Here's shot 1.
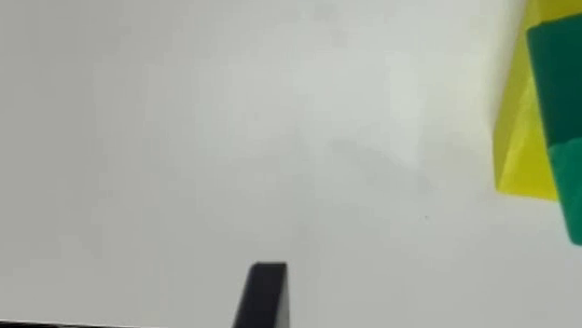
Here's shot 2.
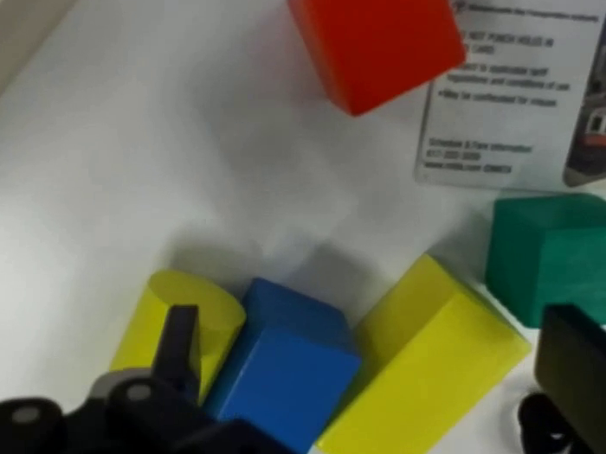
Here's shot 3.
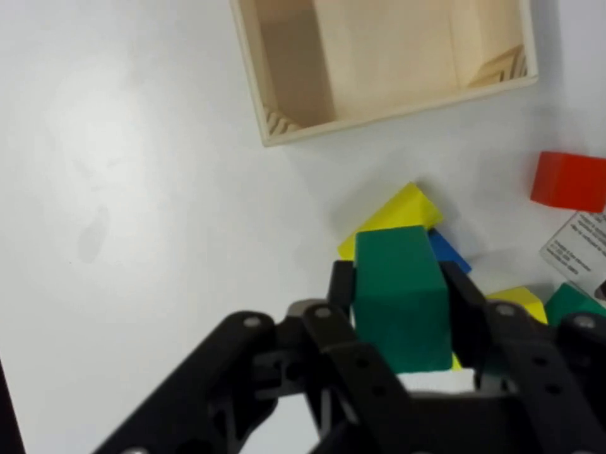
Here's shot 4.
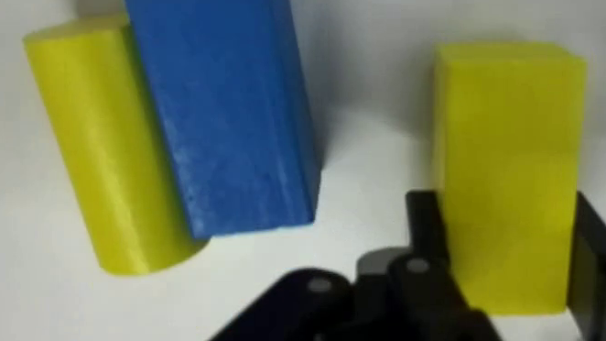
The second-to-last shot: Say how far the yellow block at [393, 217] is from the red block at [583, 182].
10.3 cm
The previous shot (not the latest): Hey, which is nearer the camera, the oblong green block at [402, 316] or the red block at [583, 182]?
the oblong green block
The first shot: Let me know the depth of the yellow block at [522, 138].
23.3 cm
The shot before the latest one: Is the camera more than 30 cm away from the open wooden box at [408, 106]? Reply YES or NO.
NO
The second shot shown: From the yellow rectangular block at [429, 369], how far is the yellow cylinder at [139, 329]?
7.8 cm
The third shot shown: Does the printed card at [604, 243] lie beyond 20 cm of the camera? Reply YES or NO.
YES
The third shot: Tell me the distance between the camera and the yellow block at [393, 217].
26.4 cm
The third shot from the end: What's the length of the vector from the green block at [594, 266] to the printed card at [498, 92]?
5.2 cm
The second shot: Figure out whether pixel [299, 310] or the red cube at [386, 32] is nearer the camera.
the red cube at [386, 32]
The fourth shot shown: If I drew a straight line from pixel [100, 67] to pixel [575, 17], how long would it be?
11.2 cm
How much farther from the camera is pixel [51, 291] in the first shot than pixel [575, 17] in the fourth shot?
18.4 cm
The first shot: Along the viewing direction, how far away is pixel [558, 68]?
18.9 cm
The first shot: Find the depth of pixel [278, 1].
25.4 cm
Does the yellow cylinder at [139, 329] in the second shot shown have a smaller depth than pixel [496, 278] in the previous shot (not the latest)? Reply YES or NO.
YES
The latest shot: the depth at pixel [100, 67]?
14.7 cm
